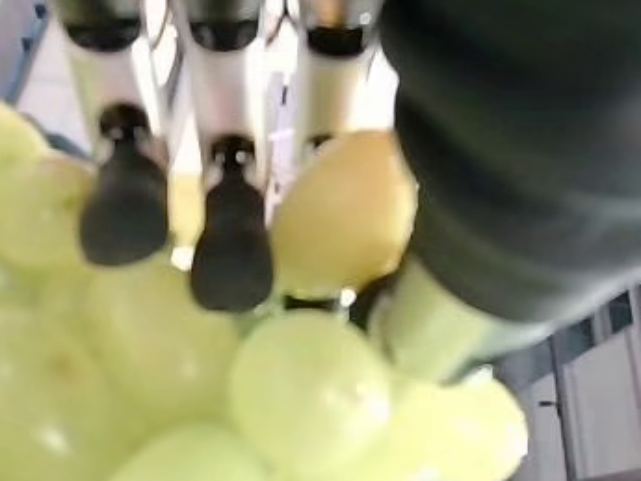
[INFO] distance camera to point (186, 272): 4 in
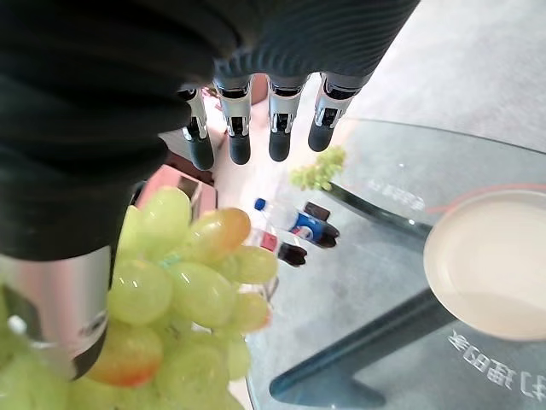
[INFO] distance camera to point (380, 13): 3 in
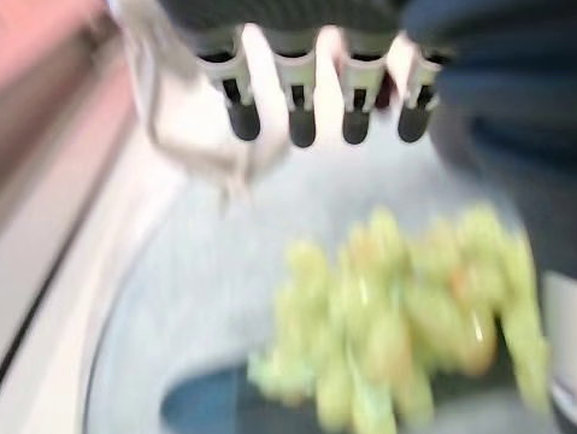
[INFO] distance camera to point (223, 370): 11 in
